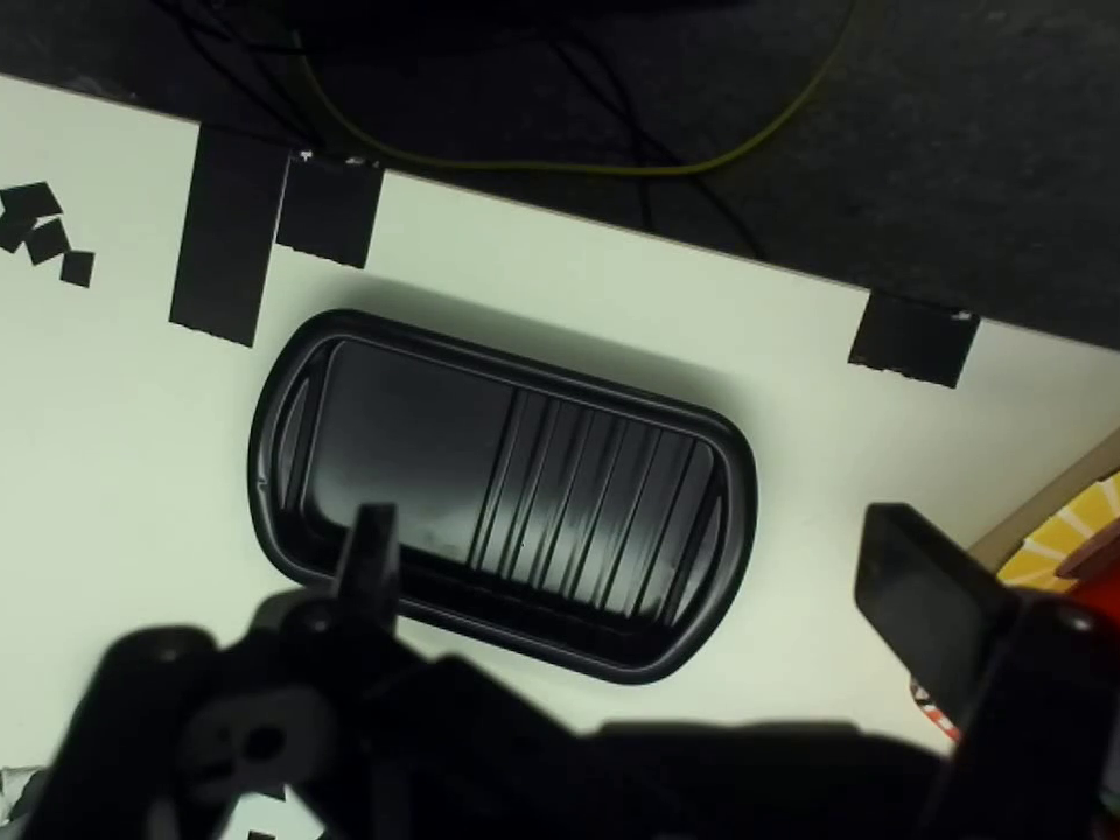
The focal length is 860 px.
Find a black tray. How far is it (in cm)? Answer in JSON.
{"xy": [566, 482], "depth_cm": 44.7}
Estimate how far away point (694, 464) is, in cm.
43.1
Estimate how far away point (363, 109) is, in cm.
116.6
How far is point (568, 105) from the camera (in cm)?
111.9
